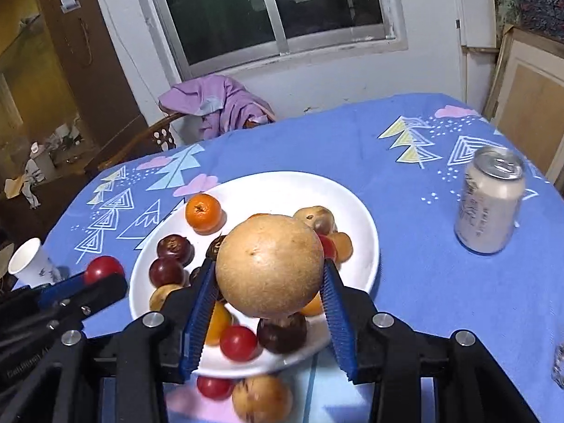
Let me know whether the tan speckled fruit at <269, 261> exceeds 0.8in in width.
Yes.
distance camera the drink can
7.2in.
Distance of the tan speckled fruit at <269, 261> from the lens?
4.1in.
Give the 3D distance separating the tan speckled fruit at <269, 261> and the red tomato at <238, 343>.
5.0in.
